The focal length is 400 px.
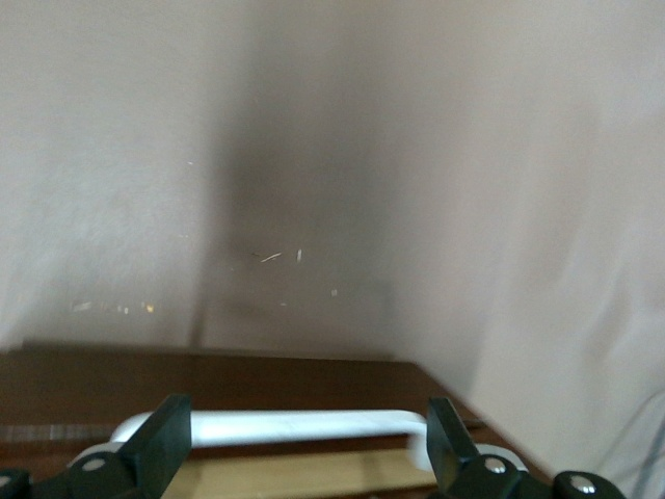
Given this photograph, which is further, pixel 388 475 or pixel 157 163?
pixel 157 163

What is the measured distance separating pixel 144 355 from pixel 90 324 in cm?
4.6

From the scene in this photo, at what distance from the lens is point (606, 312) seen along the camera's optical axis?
48.6cm

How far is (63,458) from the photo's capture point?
188 millimetres

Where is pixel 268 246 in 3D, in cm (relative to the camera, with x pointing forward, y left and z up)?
(33.7, 5.6, 0.6)

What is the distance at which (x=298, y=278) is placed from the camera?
0.35 m

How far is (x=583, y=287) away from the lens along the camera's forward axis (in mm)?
465

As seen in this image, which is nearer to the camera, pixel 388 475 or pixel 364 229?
pixel 388 475

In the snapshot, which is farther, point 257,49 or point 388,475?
point 257,49

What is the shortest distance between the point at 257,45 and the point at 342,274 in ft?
0.65

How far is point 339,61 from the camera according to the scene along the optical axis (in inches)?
12.83

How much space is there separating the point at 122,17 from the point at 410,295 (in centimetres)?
32.1

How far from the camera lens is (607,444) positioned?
1.762 feet

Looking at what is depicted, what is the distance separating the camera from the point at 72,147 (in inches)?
10.92

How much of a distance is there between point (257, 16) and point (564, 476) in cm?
32.8

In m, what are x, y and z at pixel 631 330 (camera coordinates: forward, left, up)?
(0.507, -0.376, -0.097)

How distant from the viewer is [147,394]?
0.829ft

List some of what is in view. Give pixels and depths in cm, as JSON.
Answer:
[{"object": "white bar handle", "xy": [269, 426], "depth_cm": 20.1}]
